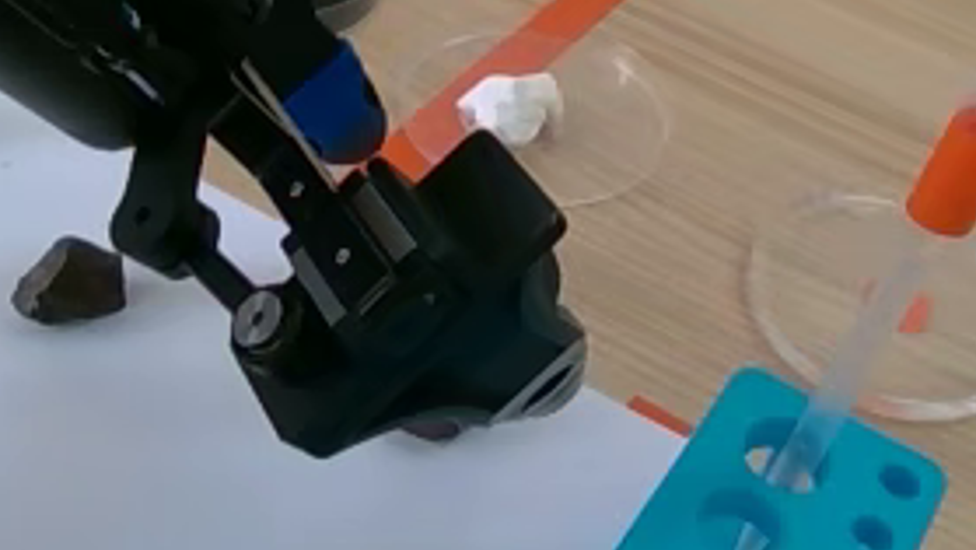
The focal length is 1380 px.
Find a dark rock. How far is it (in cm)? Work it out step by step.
Position in the image: (78, 282)
Edges: (19, 282), (124, 282)
Span in the image = 124 - 19 = 105 px
Real span: about 2.7 cm
Depth = focal length * real span / span in the image = 1380 * 2.7 / 105 = 35.5 cm
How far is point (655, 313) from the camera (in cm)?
41.5
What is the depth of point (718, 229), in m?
0.447
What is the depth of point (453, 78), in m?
0.476
